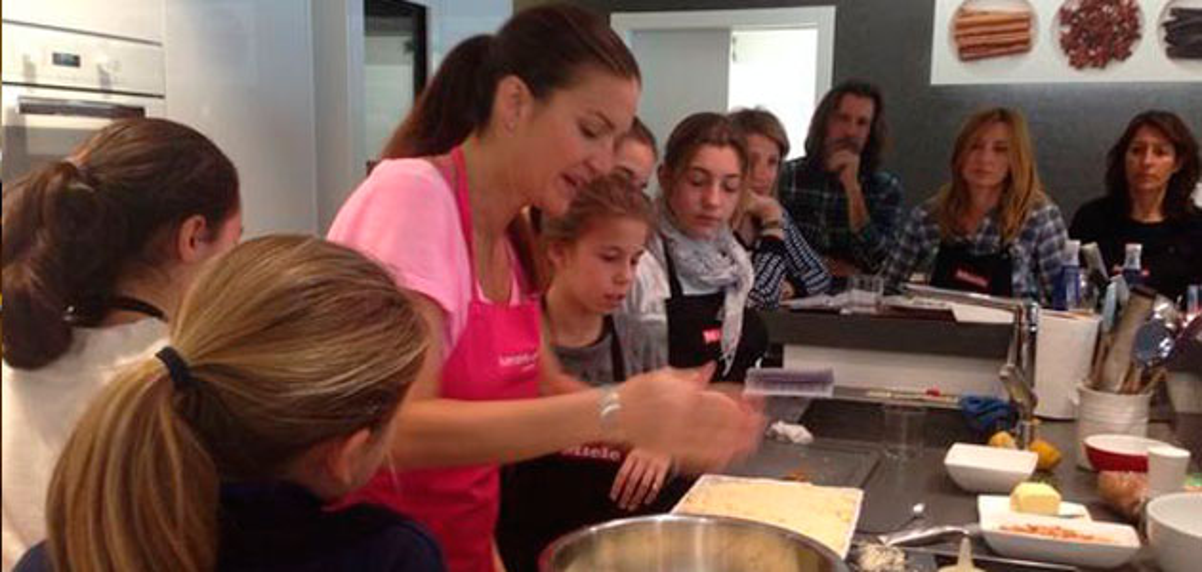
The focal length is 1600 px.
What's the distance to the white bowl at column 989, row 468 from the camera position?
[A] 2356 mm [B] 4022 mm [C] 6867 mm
[A]
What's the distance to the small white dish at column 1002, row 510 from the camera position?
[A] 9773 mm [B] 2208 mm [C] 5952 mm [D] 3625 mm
[B]
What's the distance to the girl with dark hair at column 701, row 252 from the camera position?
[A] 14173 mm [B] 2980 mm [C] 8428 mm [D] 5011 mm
[B]
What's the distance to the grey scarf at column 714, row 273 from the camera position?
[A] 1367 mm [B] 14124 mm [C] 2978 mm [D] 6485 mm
[C]
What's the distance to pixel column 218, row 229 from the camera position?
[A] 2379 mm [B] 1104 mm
[A]
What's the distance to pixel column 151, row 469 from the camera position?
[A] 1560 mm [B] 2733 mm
[A]
